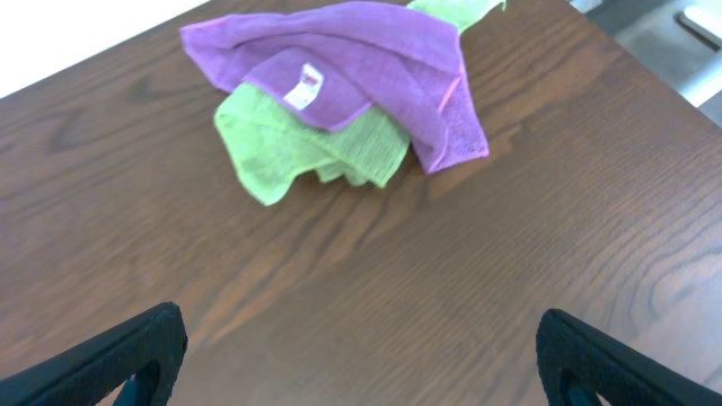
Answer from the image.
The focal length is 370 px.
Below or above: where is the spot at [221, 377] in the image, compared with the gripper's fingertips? below
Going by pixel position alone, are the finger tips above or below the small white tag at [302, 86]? below
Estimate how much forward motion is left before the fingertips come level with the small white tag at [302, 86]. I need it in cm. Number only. 25.5
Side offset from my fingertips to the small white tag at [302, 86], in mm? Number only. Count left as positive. 49
